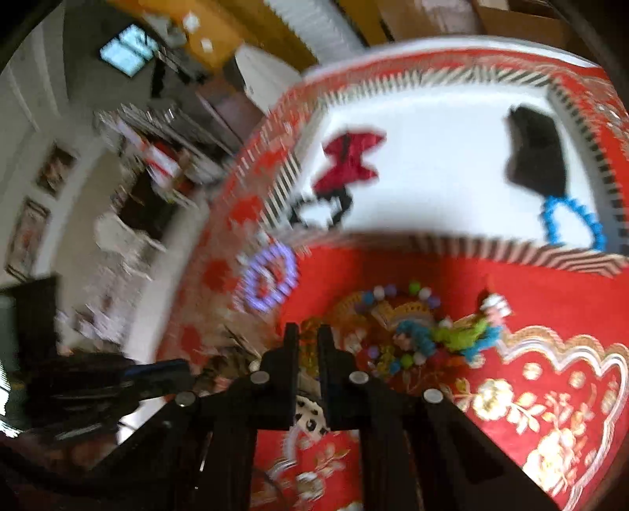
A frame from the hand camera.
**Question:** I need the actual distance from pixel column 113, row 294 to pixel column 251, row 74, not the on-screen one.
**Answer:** My estimate is 125.8in.

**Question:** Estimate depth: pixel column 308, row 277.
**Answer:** Its depth is about 8.7in.

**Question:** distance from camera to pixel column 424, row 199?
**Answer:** That's 7.0in.

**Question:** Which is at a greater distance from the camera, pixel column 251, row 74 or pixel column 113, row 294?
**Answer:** That's pixel column 113, row 294.

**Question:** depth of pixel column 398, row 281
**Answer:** Maybe 6.7in.

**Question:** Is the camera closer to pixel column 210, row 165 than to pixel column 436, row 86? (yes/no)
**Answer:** no

